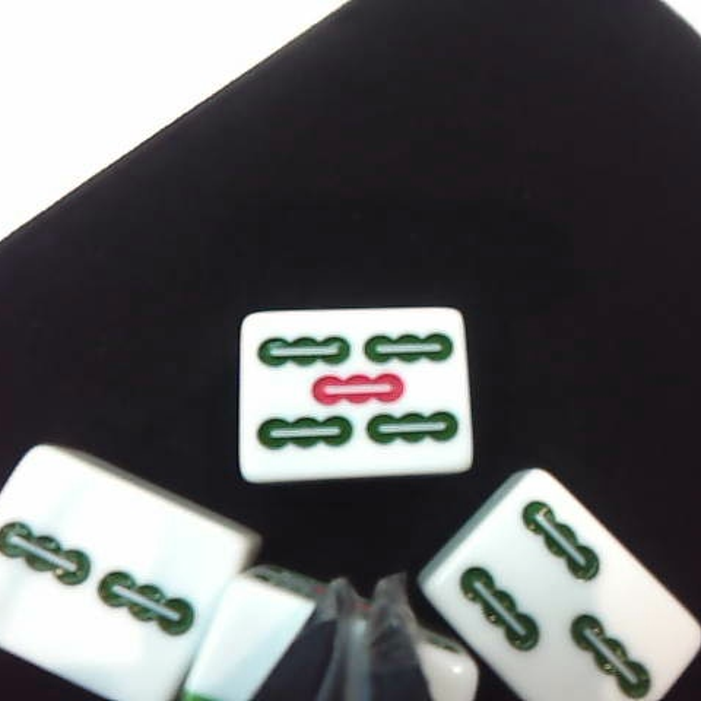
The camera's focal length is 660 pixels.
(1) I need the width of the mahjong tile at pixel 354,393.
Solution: approx. 1.7 in
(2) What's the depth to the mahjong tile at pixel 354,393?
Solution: approx. 5.0 in
